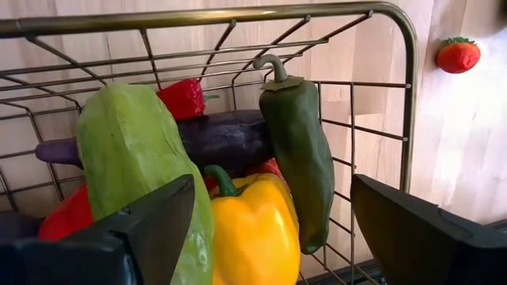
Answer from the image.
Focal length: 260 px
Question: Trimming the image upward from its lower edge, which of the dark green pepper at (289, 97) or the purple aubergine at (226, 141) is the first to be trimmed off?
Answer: the purple aubergine

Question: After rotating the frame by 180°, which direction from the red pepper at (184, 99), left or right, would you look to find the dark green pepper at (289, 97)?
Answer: left

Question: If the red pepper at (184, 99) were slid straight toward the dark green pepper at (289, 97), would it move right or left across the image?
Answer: right

